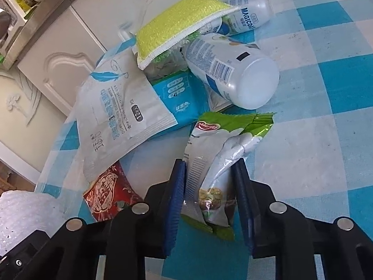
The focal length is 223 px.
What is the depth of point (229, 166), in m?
0.105
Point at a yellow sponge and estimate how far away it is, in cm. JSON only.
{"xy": [174, 22], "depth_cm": 17.2}
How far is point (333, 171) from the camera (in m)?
0.114
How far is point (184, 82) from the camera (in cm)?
20.7
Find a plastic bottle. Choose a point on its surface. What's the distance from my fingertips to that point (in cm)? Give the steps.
Where the fingertips would meet: pixel (214, 171), depth ≈ 12.9 cm
Plastic bottle: pixel (232, 72), depth ≈ 13.1 cm
Ahead = object depth - fingertip depth = 13.1 - 12.9 = 0.2 cm
Right of the fingertips ≈ 1.1 cm
Down from the fingertips ≈ -5.8 cm
Distance = √(ahead² + right² + down²) = √(0.2² + 1.1² + (-5.8)²) = 5.9 cm
